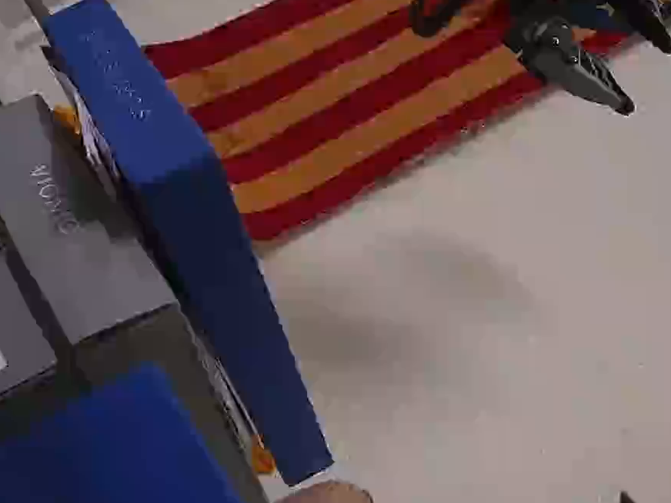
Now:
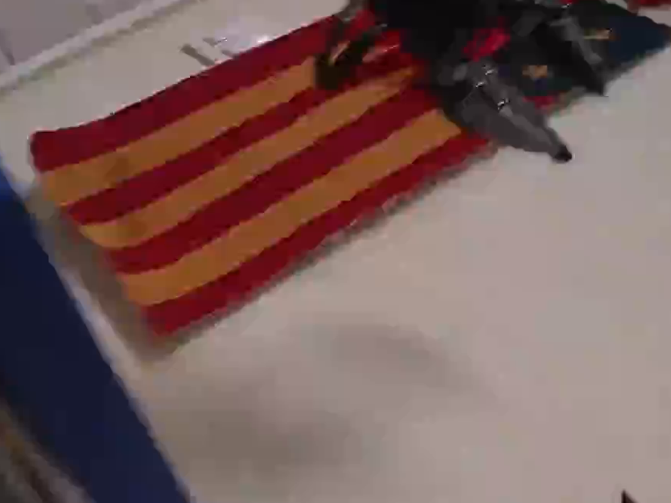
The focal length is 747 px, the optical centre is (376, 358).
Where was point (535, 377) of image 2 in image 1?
[587, 299]
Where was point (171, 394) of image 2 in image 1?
hidden
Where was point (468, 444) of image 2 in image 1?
[522, 354]
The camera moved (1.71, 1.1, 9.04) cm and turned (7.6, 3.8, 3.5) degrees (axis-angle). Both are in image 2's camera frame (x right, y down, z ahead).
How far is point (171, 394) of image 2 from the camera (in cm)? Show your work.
In image 1: hidden, so can't triangulate
Estimated depth ≈ 62.5 cm
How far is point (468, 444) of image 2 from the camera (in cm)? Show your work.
In image 1: (522, 354)
Lens distortion: small
With the camera's turn undone = (522, 354) rotated by (-7.6, -3.8, -3.5) degrees = (474, 446)
Disparity in x = 474 - 468 = 6 px, too small to triangulate
Estimated depth ≈ 56.7 cm
